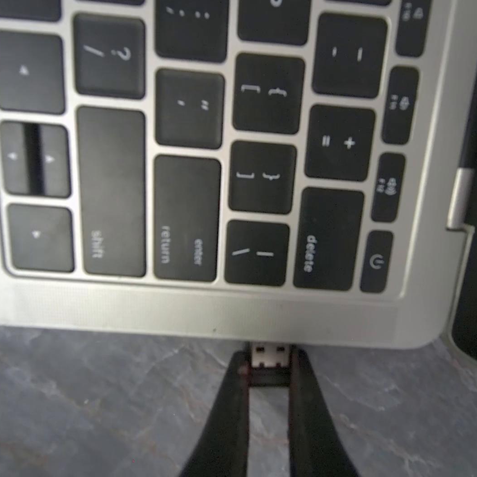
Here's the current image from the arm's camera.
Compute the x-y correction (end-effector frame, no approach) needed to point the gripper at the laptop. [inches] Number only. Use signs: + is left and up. [0.2, 2.7]
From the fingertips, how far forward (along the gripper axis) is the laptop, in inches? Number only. 0.3
